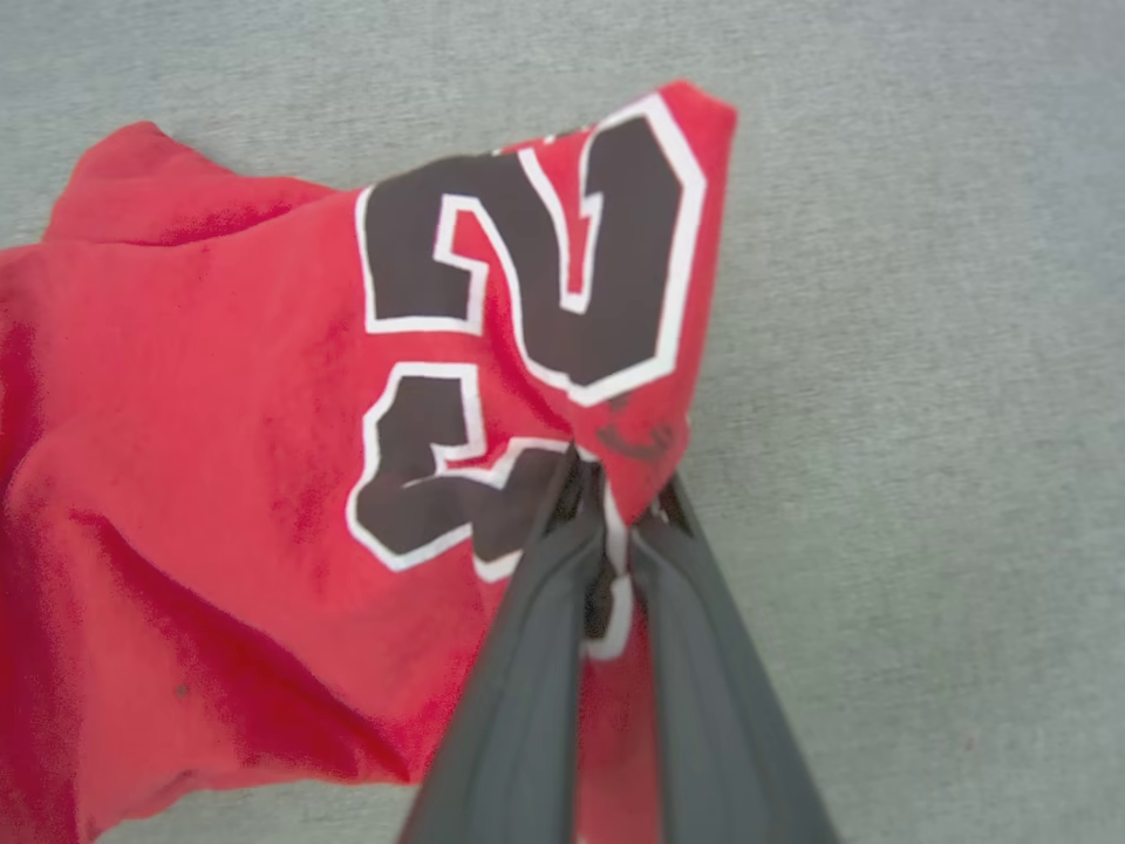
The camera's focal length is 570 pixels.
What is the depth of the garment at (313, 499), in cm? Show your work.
True span ≈ 16.4 cm
Endpoints: (289, 179), (334, 780)
Apparent span = √((334 - 289)² + (780 - 179)²) = 603 px
Distance from the camera = focal length × true span / apparent span = 570 × 16.4 / 603 = 15.5 cm
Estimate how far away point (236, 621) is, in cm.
14.2
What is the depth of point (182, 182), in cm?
16.8
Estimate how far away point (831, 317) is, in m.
0.17
